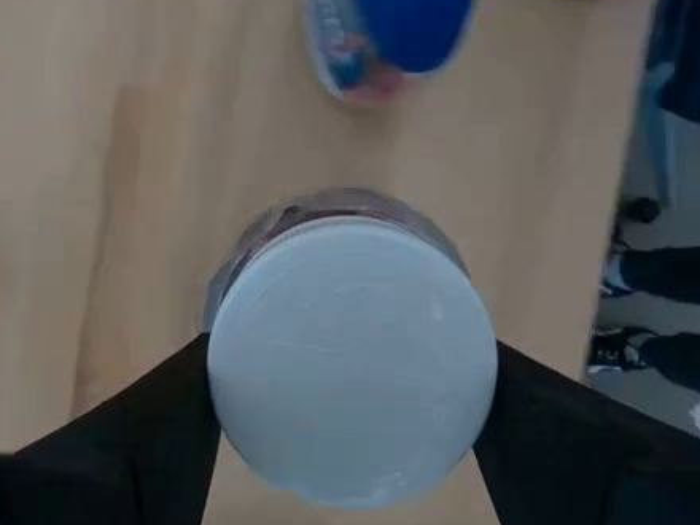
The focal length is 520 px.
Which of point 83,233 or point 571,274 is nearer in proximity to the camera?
point 571,274

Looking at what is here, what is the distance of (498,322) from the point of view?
26.3cm

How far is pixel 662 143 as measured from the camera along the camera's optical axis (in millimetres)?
1233

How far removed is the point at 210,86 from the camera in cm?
37.0

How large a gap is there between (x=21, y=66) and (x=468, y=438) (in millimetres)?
391

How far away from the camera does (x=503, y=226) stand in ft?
0.86

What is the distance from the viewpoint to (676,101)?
862mm

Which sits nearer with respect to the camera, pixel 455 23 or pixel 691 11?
pixel 455 23

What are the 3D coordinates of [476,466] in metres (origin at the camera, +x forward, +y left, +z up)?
(0.262, -0.062, -0.102)

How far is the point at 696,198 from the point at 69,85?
1473mm

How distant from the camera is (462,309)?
8.7cm

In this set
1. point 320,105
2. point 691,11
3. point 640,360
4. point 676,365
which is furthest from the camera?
point 640,360

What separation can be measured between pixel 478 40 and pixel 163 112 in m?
0.22

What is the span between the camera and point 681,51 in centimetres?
82.6

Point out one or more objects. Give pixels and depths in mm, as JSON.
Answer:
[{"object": "white cap", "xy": [245, 379], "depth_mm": 84}, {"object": "white-capped medicine bottle", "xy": [352, 368], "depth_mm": 85}]

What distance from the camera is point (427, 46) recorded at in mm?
170

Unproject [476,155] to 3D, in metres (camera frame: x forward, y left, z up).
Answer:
(0.259, -0.060, 0.052)

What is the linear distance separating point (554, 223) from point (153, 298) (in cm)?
26.6
